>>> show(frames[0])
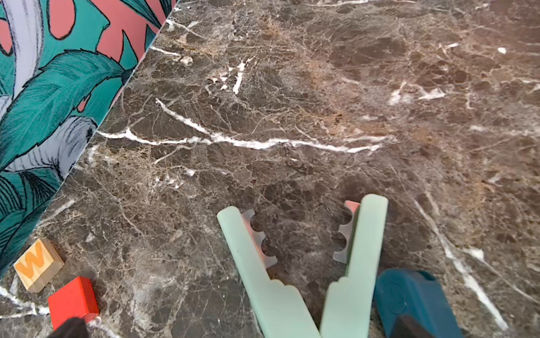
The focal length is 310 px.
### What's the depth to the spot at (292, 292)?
The depth is 8.0 inches.

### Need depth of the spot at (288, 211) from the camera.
Maybe 10.0 inches.

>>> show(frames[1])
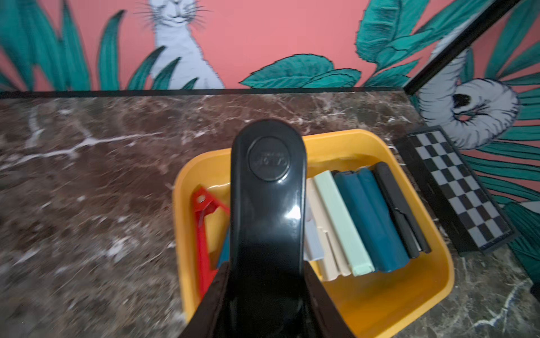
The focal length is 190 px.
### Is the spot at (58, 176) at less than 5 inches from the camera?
Nope

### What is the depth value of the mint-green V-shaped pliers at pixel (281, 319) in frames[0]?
Roughly 7.7 inches from the viewpoint.

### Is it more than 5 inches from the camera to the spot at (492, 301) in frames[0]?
Yep

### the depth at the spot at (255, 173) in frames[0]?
About 10.7 inches.

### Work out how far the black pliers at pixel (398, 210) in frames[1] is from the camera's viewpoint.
It's 11.7 inches away.

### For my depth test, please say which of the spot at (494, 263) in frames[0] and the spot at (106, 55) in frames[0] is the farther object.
The spot at (106, 55) in frames[0].

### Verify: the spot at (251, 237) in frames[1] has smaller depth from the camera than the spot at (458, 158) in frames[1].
Yep

